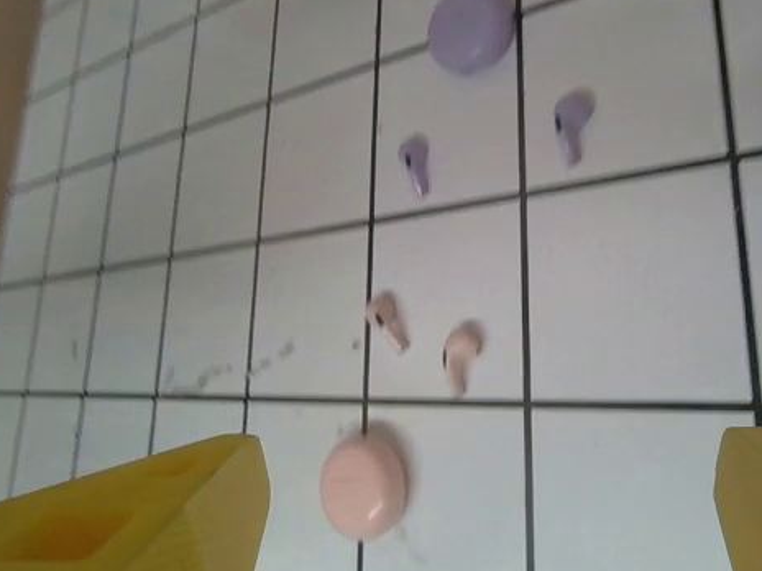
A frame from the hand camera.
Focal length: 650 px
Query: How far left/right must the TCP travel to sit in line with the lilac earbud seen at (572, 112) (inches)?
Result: 1.7 inches right.
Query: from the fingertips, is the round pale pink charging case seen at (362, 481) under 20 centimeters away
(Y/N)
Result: N.
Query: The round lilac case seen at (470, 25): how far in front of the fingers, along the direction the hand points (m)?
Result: About 0.280 meters.
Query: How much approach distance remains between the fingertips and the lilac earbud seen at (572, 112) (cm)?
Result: About 23.2 centimeters.
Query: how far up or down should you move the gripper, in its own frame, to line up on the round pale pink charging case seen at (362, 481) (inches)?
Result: 7.4 inches down.
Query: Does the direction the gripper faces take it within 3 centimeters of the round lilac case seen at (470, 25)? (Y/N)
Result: Y.
